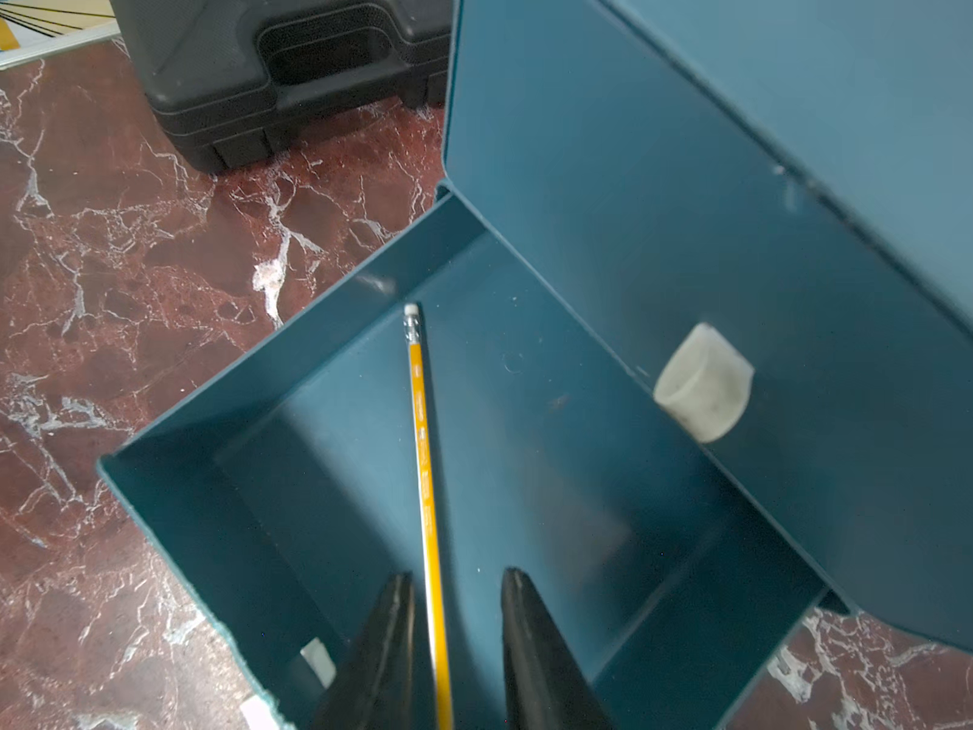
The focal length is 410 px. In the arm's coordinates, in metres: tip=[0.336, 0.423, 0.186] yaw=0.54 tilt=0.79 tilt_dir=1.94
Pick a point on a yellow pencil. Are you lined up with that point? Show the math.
Yellow pencil: at (435, 612)
Where the gripper would land if lowered vertically: (424, 549)
Error right in the image ≈ 0.006 m
Error up in the image ≈ -0.023 m
Image right, in the arm's axes = (cos(yaw), sin(yaw)) = (cos(0.54), sin(0.54)) = (0.858, 0.514)
Image up, in the arm's axes = (-sin(yaw), cos(yaw)) = (-0.514, 0.858)
Move = error right × image right + error up × image up = 0.006 × (0.858, 0.514) + (-0.023) × (-0.514, 0.858) = (0.017, -0.017) m
Target = tip + move = (0.336, 0.423) + (0.017, -0.017) = (0.353, 0.406) m
Distance to move = √(0.017² + (-0.017)²) = 0.024 m
Lined up (within 0.02 m)? 0.024 ≥ 0.02, so no
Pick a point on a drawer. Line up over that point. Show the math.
Drawer: at (885, 444)
Where the gripper would land if lowered vertically: (424, 549)
Error right in the image ≈ 0.082 m
Error up in the image ≈ 0.029 m
Image right, in the arm's axes = (cos(yaw), sin(yaw)) = (cos(0.54), sin(0.54)) = (0.858, 0.514)
Image up, in the arm's axes = (-sin(yaw), cos(yaw)) = (-0.514, 0.858)
Move = error right × image right + error up × image up = 0.082 × (0.858, 0.514) + 0.029 × (-0.514, 0.858) = (0.055, 0.067) m
Target = tip + move = (0.336, 0.423) + (0.055, 0.067) = (0.391, 0.490) m
Distance to move = √(0.055² + 0.067²) = 0.087 m
Lined up already (within 0.02 m)? 0.087 ≥ 0.02, so no
